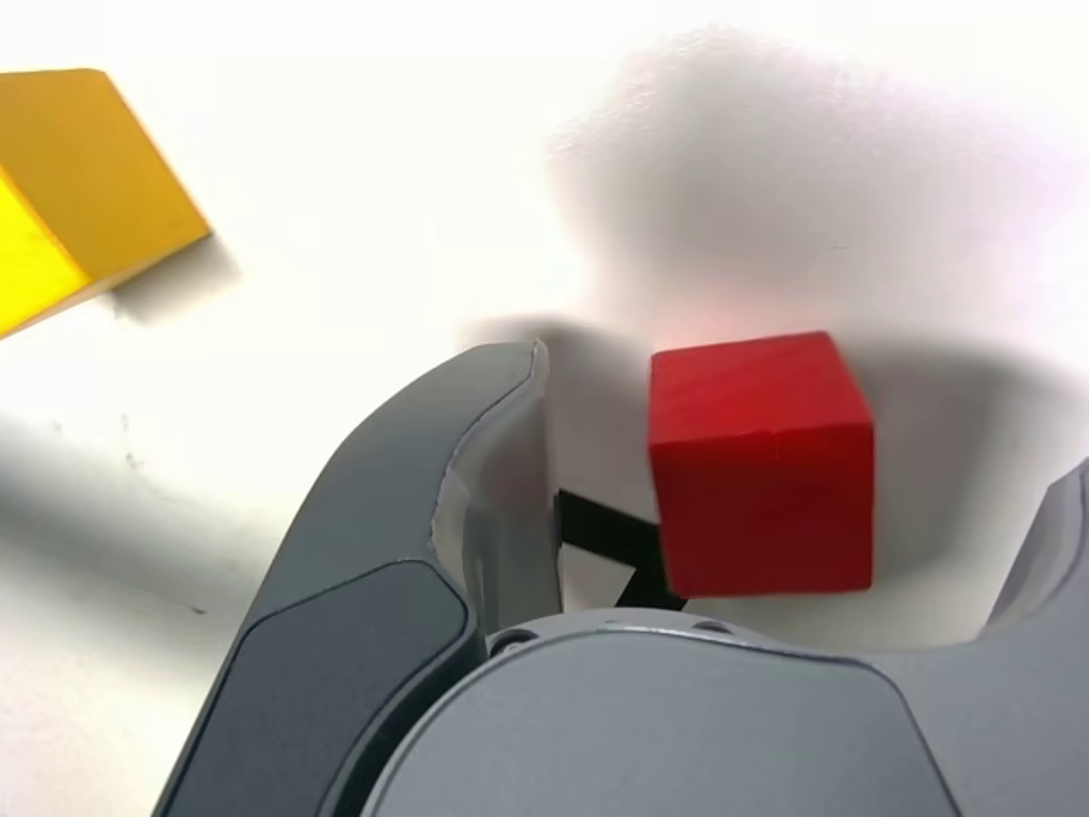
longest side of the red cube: 5.3 centimetres
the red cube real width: 3.7 centimetres
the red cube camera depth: 11.4 centimetres
